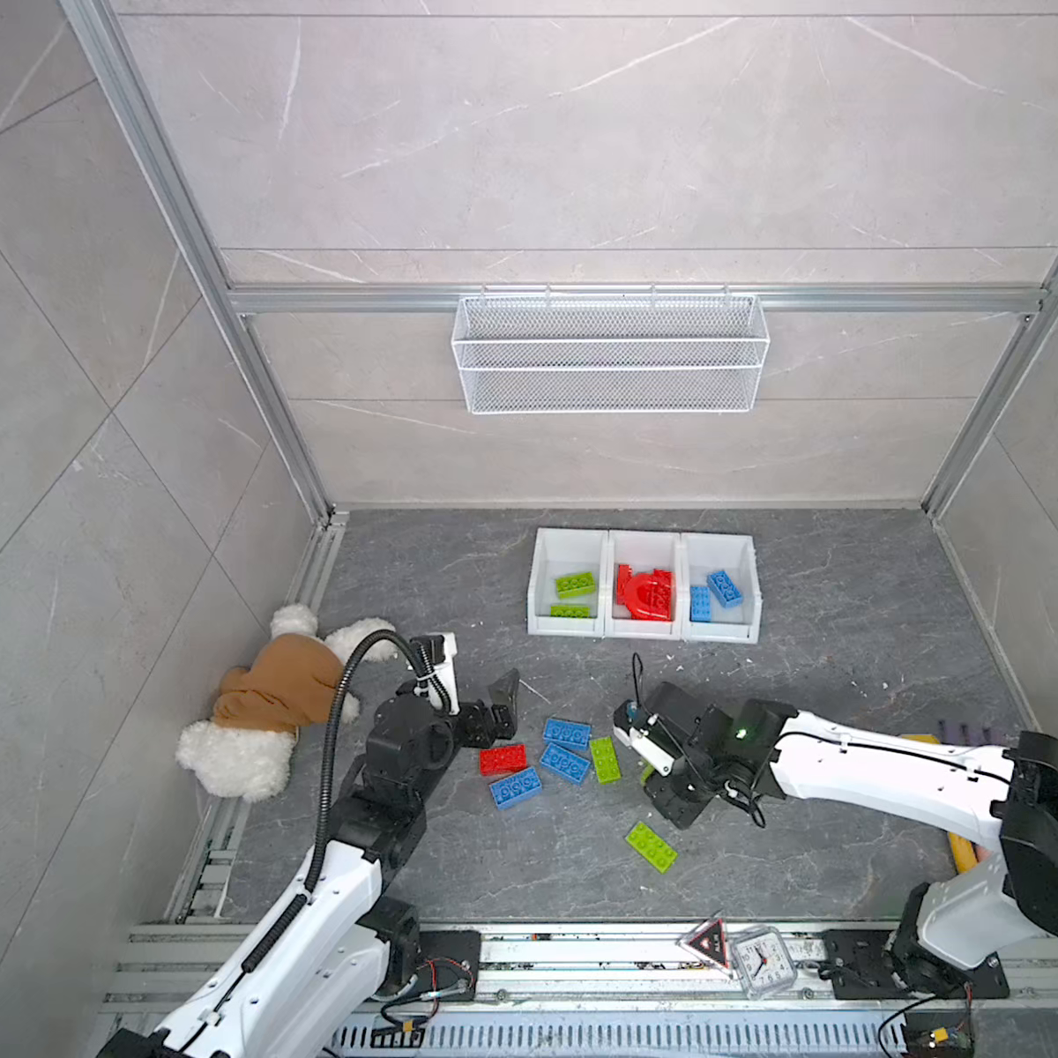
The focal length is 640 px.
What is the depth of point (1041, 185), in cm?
84.0
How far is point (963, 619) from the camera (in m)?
1.08
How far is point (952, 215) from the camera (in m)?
0.86
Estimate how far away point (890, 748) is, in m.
0.52
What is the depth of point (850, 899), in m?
0.80
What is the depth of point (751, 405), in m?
0.96
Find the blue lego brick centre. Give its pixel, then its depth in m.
(559, 761), 0.899 m
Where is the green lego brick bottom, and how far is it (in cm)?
(653, 849), 83.2 cm
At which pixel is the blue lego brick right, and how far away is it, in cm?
(701, 600), 107.3 cm
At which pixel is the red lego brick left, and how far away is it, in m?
(494, 760), 0.894 m
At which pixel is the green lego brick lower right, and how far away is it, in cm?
(569, 585), 108.6 cm
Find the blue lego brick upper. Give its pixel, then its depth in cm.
(577, 735), 92.1 cm
